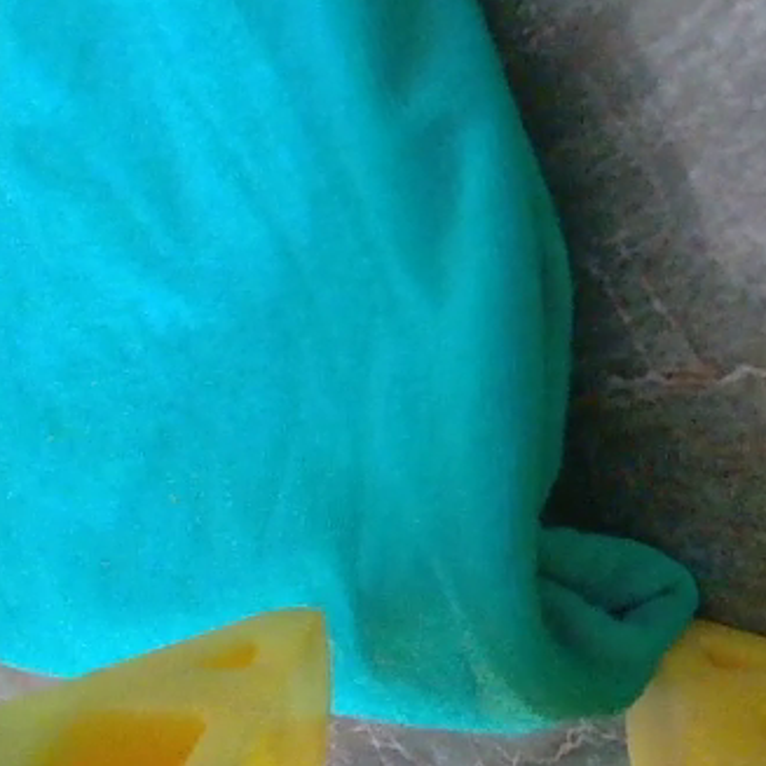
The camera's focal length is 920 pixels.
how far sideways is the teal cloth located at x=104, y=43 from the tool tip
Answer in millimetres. Left 49 millimetres
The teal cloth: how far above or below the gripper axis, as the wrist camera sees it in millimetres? Up 51 millimetres
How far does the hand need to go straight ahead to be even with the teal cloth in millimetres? Around 55 millimetres
